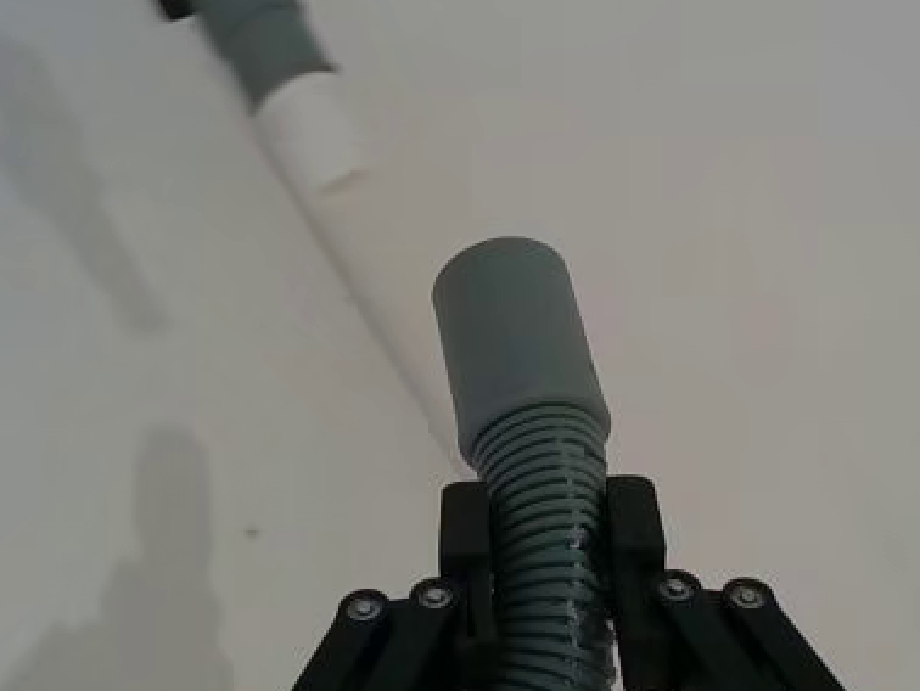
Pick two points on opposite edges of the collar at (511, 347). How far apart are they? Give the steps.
Physical size ≈ 2.6 cm
Endpoints: (447, 366), (582, 327)
Size in the image = √((582 - 447)² + (366 - 327)²) = 141 px
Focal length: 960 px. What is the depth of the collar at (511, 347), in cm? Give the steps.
Distance = focal length × physical size / size in the image = 960 × 2.6 / 141 = 17.7 cm
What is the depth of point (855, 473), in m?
0.428
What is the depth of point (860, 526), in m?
0.431
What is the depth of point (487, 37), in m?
0.467
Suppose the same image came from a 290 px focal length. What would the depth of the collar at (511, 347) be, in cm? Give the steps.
Distance = focal length × physical size / size in the image = 290 × 2.6 / 141 = 5.3 cm
